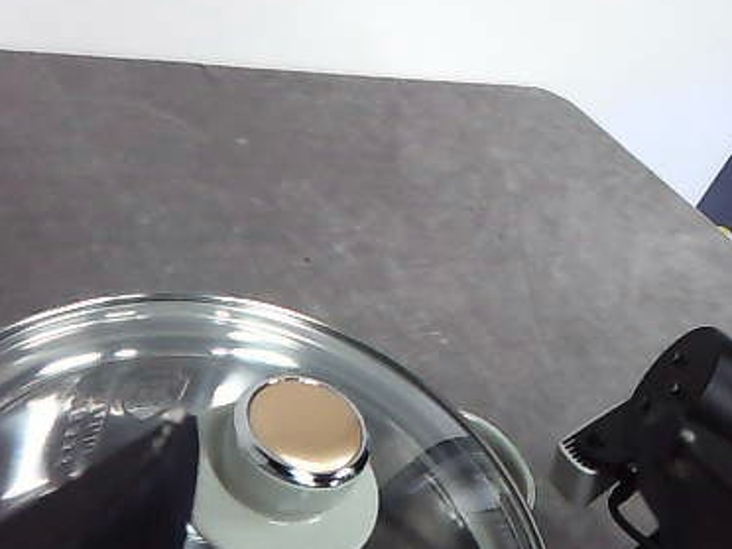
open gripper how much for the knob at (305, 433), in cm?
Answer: 4.1 centimetres
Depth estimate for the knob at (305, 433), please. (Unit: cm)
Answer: 28.0 centimetres
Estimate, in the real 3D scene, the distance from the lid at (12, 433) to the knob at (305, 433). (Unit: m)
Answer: 0.115 metres
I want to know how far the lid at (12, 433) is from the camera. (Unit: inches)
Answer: 12.5 inches
